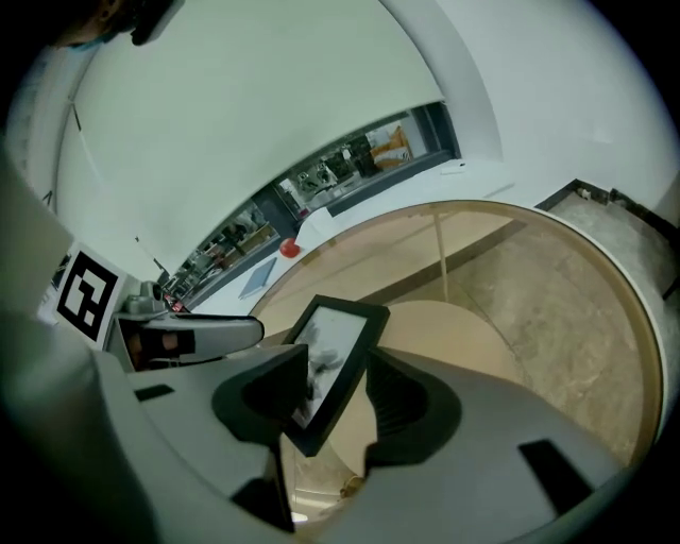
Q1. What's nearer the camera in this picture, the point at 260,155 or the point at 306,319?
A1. The point at 306,319.

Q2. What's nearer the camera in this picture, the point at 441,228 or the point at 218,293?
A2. The point at 441,228.

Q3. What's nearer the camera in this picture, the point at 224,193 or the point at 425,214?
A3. The point at 425,214.

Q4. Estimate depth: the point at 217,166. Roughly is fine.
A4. 478 millimetres.

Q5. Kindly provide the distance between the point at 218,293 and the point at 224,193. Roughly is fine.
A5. 634 millimetres.

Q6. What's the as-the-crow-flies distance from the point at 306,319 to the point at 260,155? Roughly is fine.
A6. 618 millimetres.

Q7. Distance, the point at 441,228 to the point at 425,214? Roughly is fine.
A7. 46 millimetres.

